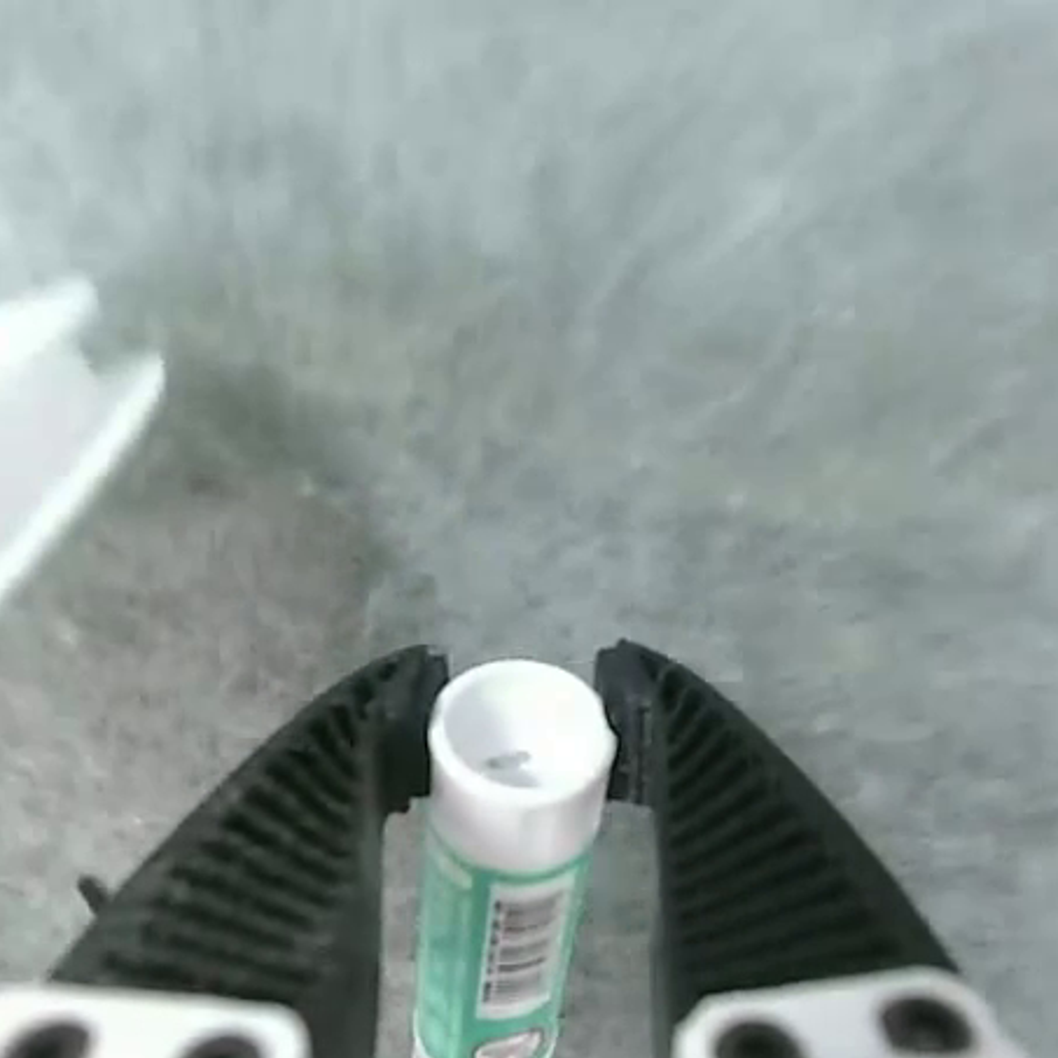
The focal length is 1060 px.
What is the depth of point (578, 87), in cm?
14.7
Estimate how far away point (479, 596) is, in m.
0.173
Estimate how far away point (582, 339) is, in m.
0.158
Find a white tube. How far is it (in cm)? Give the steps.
Pixel: (517, 736)
Endpoints: (423, 883), (580, 892)
Size in pixels = sqrt((580 - 423)^2 + (892 - 883)^2) = 157 px
Real size: about 1.9 cm
Depth = focal length * real size / size in pixels = 1060 * 1.9 / 157 = 12.8 cm
